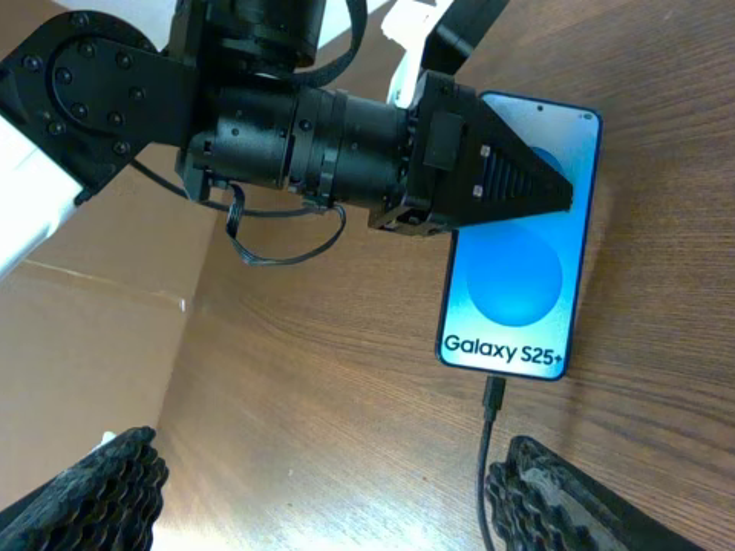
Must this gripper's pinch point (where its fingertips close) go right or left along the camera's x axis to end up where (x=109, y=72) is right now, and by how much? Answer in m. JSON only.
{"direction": "left", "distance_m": 0.097}

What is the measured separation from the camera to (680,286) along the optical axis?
0.854 ft

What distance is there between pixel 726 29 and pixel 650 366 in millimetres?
186

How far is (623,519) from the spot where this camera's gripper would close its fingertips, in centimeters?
5.0

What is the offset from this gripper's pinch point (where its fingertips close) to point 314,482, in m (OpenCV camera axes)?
(-0.042, 0.155, 0.357)

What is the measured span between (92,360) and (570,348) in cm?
76.2

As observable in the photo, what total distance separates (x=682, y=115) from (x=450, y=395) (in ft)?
0.721

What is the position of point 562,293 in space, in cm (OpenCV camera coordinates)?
(10.8, 1.0, 28.3)

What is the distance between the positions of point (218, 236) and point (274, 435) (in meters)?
0.449

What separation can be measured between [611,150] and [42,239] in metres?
0.313

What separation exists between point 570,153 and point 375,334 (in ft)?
0.735

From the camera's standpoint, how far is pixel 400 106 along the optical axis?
0.262 meters

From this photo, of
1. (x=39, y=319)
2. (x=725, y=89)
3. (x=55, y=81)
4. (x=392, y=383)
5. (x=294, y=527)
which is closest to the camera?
(x=55, y=81)

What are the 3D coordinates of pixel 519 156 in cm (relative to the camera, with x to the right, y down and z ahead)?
(7.8, -6.1, 26.1)

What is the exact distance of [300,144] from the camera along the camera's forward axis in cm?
24.0

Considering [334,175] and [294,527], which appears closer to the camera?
[334,175]

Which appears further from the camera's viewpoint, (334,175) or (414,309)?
(414,309)

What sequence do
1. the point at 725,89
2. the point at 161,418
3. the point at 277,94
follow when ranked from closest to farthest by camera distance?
the point at 277,94 < the point at 725,89 < the point at 161,418

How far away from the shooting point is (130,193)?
0.812 meters

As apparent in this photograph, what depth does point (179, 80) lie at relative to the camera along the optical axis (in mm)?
204

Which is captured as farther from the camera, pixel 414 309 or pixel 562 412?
pixel 414 309

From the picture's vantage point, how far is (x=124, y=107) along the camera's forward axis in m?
0.197

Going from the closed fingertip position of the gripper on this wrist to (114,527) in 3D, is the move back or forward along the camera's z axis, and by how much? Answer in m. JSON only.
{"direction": "back", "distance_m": 0.018}

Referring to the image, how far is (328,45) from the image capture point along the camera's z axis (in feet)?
2.321

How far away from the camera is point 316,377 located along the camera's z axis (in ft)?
1.631

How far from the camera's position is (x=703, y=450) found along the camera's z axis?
0.767 feet

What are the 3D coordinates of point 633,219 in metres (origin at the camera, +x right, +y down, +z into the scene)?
(0.149, -0.031, 0.289)
